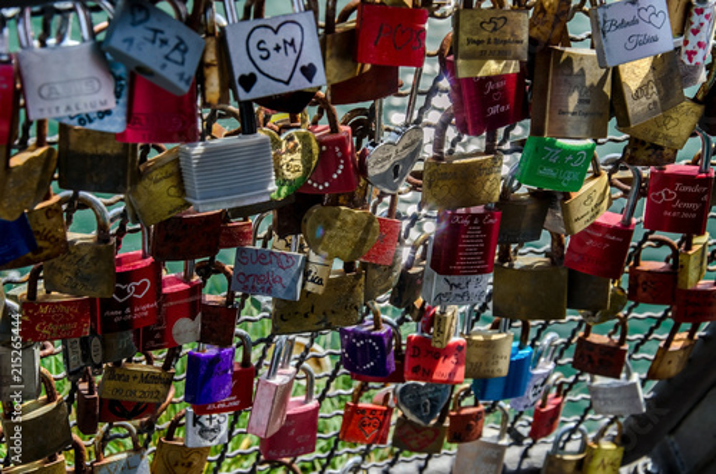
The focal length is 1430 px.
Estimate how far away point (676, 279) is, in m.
0.894
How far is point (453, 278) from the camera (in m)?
0.785
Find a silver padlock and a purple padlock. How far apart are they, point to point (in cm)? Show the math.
Silver padlock: at (617, 394), depth ≈ 95.8 cm
Purple padlock: at (368, 347), depth ≈ 81.7 cm
Offset across the image ≈ 17.3 cm
Depth offset = 95.8 - 81.7 = 14.1 cm
Straight-line distance = √(offset across the image² + depth offset²) = √(17.3² + 14.1²) = 22.3 cm
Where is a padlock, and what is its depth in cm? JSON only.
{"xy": [606, 239], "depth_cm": 81.4}
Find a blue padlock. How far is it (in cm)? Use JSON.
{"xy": [513, 373], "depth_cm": 88.4}
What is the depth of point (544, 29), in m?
0.725
